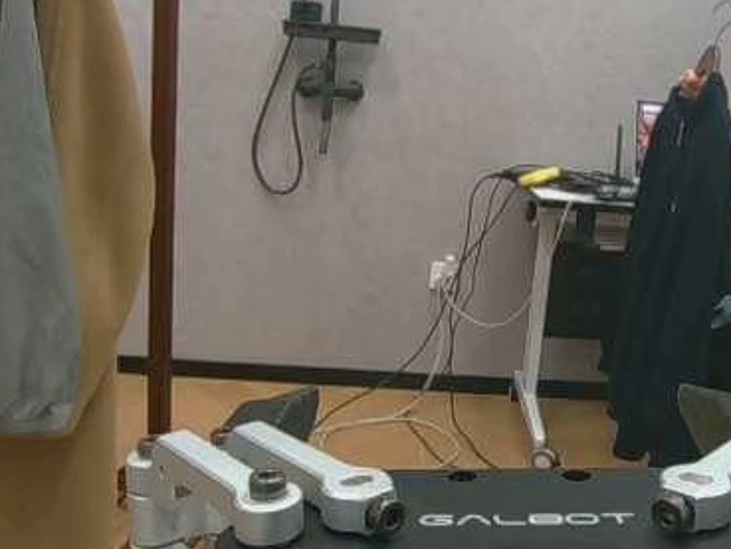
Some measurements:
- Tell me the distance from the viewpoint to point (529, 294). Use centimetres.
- Estimated at 243.6 cm.
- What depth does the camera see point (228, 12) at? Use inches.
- 89.8 in from the camera.
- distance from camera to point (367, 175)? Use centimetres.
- I'd say 238.0 cm.
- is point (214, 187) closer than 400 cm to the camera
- yes
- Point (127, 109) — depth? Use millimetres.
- Somewhere near 952 mm.
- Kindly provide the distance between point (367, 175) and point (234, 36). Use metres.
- That's roughly 0.556 m.
